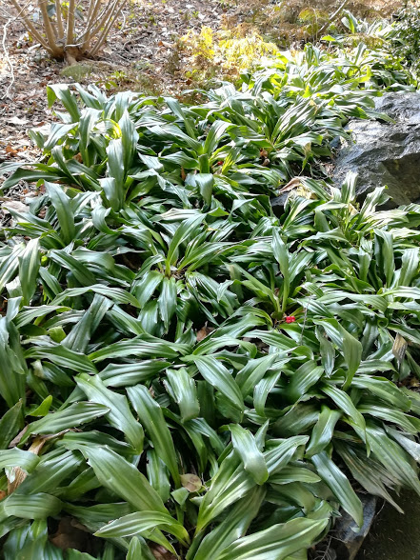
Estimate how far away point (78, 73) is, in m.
3.75
